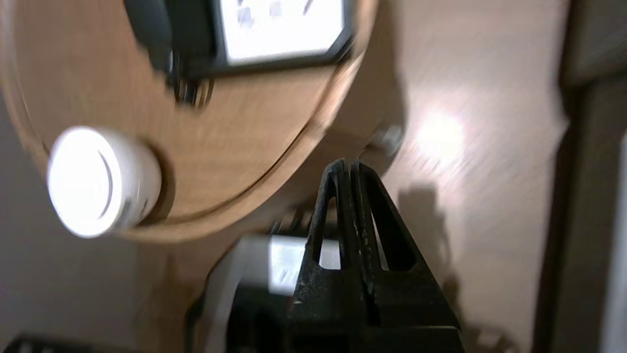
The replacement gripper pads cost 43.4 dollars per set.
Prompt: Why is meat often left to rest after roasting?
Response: Resting helps the meat hold on to its juices when it is cut.

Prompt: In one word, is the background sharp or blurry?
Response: Blurry

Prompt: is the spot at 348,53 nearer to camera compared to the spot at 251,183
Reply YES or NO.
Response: YES.

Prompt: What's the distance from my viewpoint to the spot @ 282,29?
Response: 20.9 centimetres.

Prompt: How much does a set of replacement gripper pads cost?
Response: 43.4 dollars

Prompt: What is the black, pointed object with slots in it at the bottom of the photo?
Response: It is the gripper of the robot or hand-held device.

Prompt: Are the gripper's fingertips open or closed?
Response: Closed, with tips together

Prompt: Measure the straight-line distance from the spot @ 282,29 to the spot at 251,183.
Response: 11.9 centimetres.

